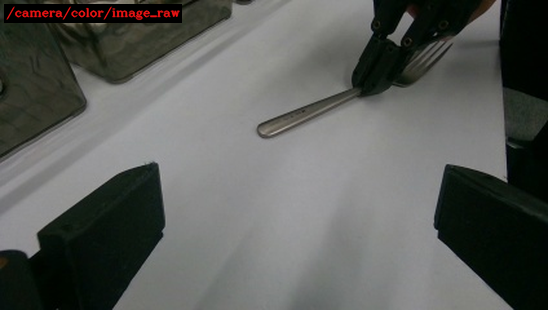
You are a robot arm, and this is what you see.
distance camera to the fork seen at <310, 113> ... 20.5cm
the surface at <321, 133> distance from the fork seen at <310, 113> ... 1.9cm
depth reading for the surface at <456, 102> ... 23.6cm
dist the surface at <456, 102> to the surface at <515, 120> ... 121.6cm
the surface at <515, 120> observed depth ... 112.7cm
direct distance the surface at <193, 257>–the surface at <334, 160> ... 10.2cm
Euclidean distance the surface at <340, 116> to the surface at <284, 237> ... 10.4cm
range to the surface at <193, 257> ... 13.4cm
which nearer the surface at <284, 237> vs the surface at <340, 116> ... the surface at <284, 237>
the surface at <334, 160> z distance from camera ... 18.2cm
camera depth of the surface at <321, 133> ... 19.5cm
